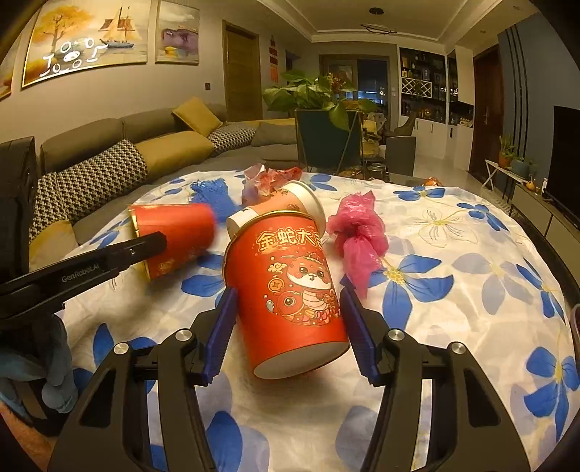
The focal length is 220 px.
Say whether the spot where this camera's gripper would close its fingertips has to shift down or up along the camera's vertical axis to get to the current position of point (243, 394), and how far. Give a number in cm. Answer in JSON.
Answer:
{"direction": "down", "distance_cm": 5.9}

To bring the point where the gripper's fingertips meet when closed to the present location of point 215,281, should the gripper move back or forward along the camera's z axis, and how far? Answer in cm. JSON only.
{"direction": "forward", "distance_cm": 6.8}

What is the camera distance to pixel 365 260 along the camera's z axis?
6.27 inches

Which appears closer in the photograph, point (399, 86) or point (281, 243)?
point (281, 243)

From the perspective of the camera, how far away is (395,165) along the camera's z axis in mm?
1733

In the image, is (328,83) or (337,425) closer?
(337,425)

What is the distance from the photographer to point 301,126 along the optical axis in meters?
0.515

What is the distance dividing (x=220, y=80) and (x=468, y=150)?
13.624 ft

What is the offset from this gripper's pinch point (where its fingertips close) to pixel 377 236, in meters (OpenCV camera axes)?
(0.079, -0.038, 0.063)

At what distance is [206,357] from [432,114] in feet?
16.625

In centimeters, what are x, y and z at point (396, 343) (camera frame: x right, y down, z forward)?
(3.8, 3.8, 6.7)

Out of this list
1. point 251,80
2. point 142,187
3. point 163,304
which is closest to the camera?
point 163,304

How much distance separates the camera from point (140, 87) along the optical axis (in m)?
1.240

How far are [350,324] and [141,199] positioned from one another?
0.488m

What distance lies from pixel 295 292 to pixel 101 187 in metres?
1.286

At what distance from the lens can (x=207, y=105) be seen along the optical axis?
185.9 centimetres

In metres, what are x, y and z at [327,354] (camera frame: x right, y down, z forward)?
(0.018, 0.055, 0.095)

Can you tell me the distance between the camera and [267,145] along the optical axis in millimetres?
1781

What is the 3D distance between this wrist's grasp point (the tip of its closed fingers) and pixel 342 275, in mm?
84

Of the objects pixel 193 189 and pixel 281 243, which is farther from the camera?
pixel 193 189

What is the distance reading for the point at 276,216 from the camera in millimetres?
132

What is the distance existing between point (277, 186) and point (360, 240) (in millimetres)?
149

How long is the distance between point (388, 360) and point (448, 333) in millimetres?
103

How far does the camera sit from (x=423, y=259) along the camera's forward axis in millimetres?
192

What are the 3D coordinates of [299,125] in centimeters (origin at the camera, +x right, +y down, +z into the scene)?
(2.7, -28.4, 51.6)

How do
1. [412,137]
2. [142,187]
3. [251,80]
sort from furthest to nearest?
[251,80] → [412,137] → [142,187]

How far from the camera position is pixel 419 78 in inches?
121.12
